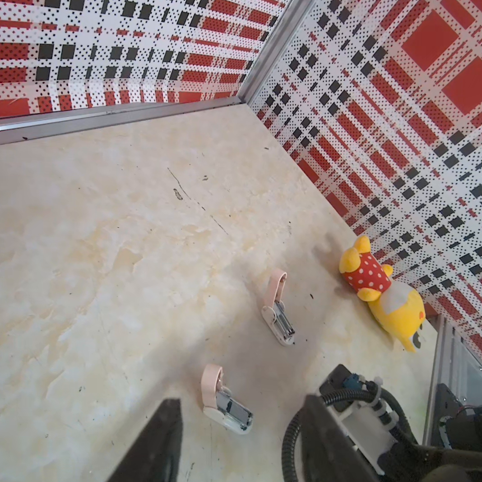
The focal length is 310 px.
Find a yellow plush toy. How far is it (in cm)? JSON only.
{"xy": [392, 298], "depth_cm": 56.8}
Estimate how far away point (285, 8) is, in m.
0.685
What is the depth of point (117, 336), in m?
0.339
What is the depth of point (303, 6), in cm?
68.1
